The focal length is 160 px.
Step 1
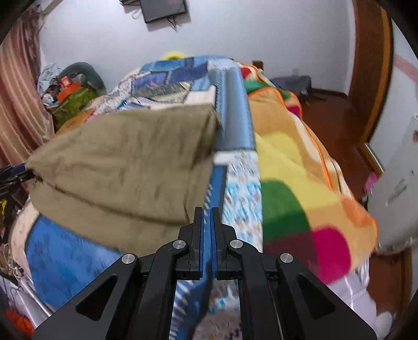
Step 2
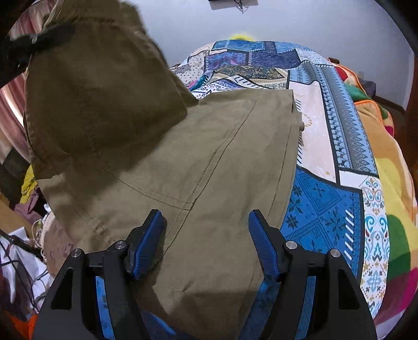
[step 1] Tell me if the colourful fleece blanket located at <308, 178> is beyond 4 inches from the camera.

Yes.

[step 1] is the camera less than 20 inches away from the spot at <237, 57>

No.

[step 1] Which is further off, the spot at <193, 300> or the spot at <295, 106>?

The spot at <295, 106>.

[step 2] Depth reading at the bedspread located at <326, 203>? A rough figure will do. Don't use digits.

Six inches.

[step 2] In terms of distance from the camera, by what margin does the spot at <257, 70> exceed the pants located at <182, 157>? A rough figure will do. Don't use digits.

Seven inches.

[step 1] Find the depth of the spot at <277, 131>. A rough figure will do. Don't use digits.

Eleven inches.

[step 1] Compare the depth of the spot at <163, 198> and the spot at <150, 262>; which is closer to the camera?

The spot at <150, 262>.

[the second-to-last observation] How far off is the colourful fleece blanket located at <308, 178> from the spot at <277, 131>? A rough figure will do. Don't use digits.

Four inches.

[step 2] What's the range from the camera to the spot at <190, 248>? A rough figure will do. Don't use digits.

Four inches.

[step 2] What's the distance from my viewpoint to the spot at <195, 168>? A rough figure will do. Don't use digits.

Six inches.

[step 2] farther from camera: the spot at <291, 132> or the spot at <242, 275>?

The spot at <291, 132>.

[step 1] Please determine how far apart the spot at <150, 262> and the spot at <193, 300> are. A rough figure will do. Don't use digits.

Three inches.

